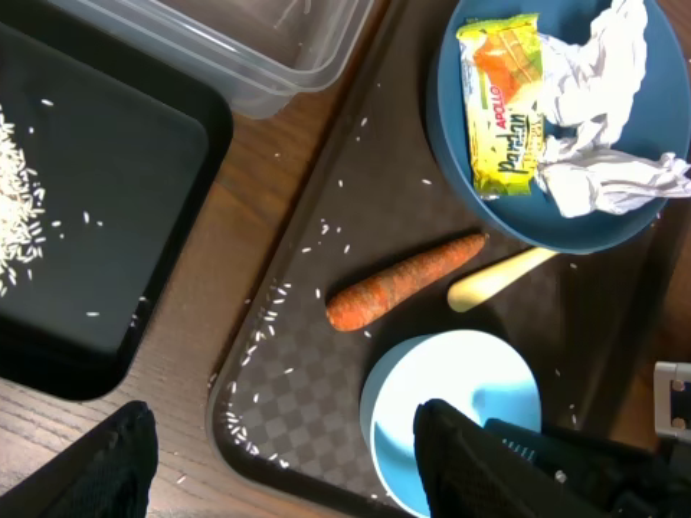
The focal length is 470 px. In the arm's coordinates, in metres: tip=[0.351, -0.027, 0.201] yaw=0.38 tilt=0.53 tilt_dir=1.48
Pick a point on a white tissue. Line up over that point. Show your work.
White tissue: at (609, 182)
Going straight down, the gripper lands at: (193, 316)
Gap right in the picture ≈ 0.278 m
Gap up in the picture ≈ 0.094 m
Picture right, in the arm's axes = (cos(yaw), sin(yaw)) = (cos(0.38), sin(0.38)) = (0.929, 0.371)
Picture up, in the arm's axes = (-sin(yaw), cos(yaw)) = (-0.371, 0.929)
Move = gap right · picture right + gap up · picture up = 0.278 · (0.929, 0.371) + 0.094 · (-0.371, 0.929) = (0.223, 0.190) m
Target = tip + move = (0.351, -0.027) + (0.223, 0.190) = (0.574, 0.163) m
Length of the move = √(0.223² + 0.190²) = 0.293 m
Lined up already (within 0.02 m)? 0.293 ≥ 0.02, so no
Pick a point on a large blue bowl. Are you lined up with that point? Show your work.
Large blue bowl: at (657, 131)
Going straight down, the gripper lands at: (193, 316)
Gap right in the picture ≈ 0.326 m
Gap up in the picture ≈ 0.134 m
Picture right, in the arm's axes = (cos(yaw), sin(yaw)) = (cos(0.38), sin(0.38)) = (0.929, 0.371)
Picture up, in the arm's axes = (-sin(yaw), cos(yaw)) = (-0.371, 0.929)
Move = gap right · picture right + gap up · picture up = 0.326 · (0.929, 0.371) + 0.134 · (-0.371, 0.929) = (0.253, 0.245) m
Target = tip + move = (0.351, -0.027) + (0.253, 0.245) = (0.604, 0.218) m
Length of the move = √(0.253² + 0.245²) = 0.352 m
Lined up (within 0.02 m)? 0.352 ≥ 0.02, so no
